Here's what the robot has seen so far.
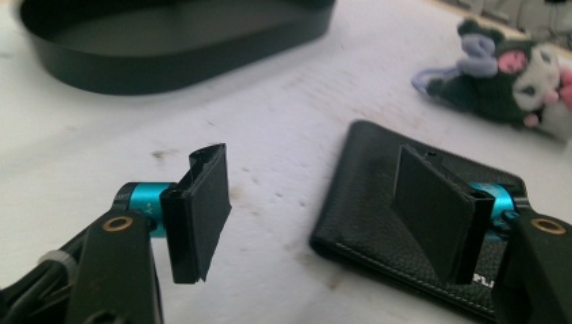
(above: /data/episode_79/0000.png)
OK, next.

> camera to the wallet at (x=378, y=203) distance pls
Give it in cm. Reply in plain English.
It's roughly 16.1 centimeters from the lens.
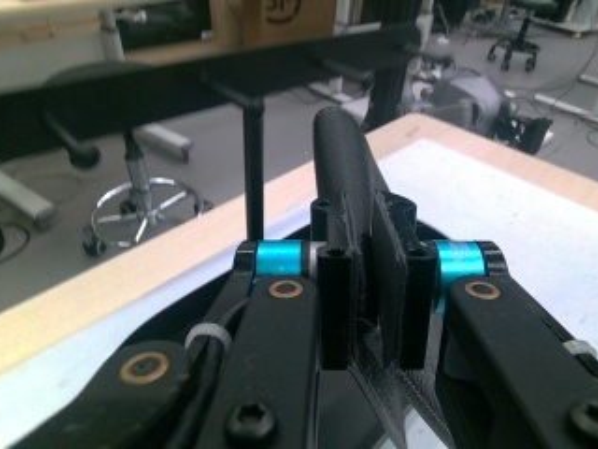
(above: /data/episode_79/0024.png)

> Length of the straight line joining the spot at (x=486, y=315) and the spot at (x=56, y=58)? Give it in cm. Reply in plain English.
The distance is about 167.7 centimeters.
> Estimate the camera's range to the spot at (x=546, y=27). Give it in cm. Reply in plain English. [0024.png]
384.4 centimeters from the camera.
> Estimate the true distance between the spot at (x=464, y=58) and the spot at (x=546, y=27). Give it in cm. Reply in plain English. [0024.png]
Around 154.2 centimeters.
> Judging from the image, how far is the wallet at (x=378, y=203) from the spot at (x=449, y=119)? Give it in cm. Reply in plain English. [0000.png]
Around 14.2 centimeters, point to point.
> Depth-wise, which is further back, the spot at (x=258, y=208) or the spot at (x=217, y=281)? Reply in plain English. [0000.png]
The spot at (x=258, y=208) is deeper.
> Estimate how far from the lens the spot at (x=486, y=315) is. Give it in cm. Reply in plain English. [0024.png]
I'd say 6.5 centimeters.
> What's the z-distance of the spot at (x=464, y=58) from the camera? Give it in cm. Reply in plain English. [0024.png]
It's roughly 307.9 centimeters from the lens.
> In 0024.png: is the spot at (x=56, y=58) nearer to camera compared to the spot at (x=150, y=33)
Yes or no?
yes
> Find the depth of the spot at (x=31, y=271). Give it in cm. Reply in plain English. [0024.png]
The spot at (x=31, y=271) sits about 113.2 centimeters away.
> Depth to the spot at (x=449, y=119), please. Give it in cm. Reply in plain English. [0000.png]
25.2 centimeters.
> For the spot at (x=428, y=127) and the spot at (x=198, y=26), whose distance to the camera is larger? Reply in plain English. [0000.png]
The spot at (x=198, y=26) is more distant.
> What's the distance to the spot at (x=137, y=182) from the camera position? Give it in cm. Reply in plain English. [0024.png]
The depth is 109.3 centimeters.
